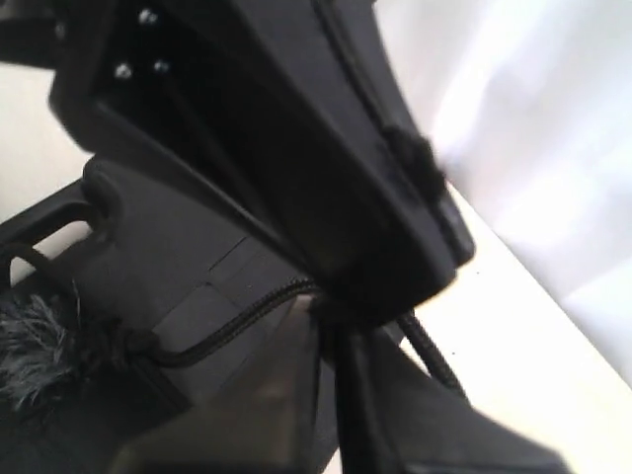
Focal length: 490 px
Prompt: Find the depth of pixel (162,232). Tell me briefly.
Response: Roughly 28.7 centimetres.

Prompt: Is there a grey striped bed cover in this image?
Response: nope

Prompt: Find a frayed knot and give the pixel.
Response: (35,346)

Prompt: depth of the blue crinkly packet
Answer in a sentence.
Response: I don't see any blue crinkly packet in this image.

